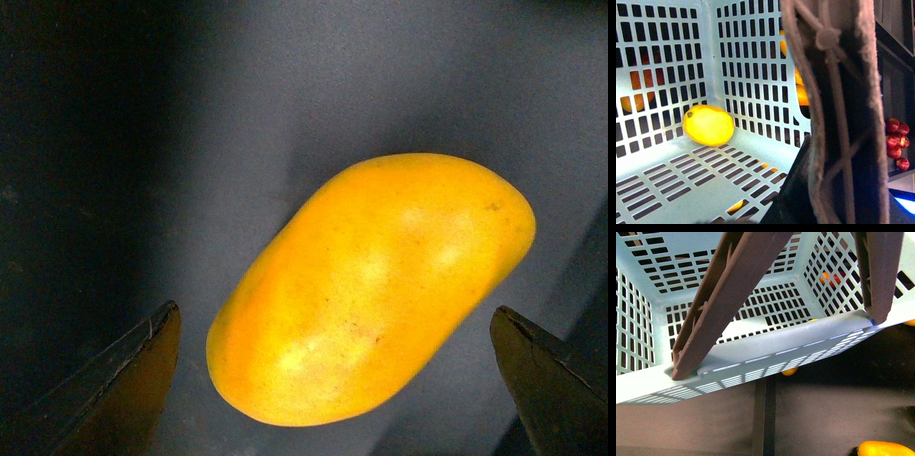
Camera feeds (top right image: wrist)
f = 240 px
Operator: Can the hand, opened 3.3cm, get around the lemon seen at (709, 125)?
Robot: No.
